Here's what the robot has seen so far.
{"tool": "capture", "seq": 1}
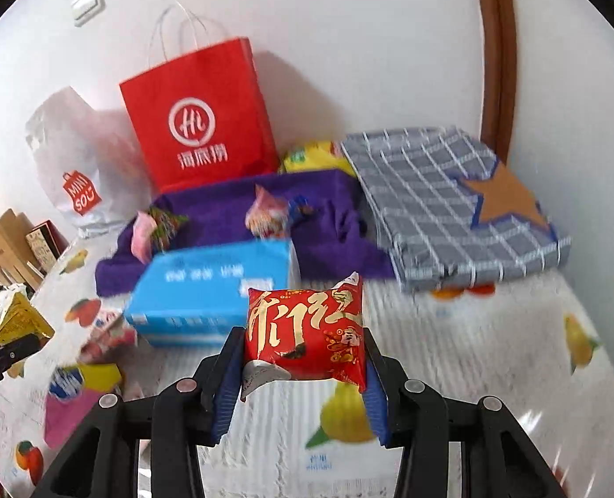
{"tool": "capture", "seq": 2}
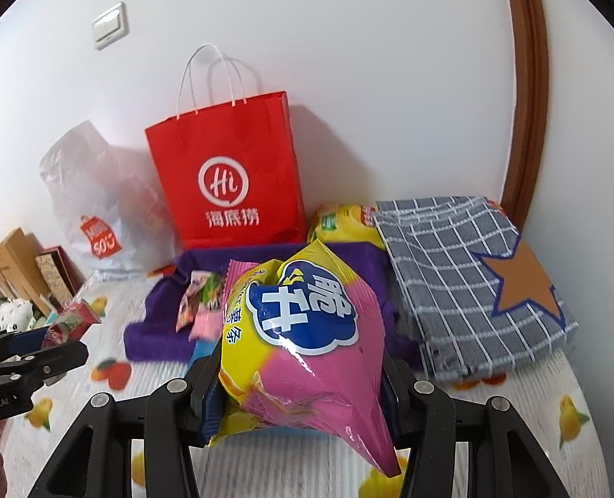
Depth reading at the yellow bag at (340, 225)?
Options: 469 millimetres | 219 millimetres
469 millimetres
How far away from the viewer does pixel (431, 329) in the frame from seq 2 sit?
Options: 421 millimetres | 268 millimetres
268 millimetres
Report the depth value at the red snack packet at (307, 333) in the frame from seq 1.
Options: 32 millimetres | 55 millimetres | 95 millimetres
95 millimetres
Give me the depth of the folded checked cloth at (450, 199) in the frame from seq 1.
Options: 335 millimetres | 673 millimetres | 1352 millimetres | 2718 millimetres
335 millimetres
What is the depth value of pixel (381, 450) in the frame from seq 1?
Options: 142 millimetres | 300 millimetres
142 millimetres
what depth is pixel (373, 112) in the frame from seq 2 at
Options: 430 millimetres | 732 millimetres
430 millimetres
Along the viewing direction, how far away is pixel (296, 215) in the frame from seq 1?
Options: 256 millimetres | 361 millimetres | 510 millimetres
361 millimetres
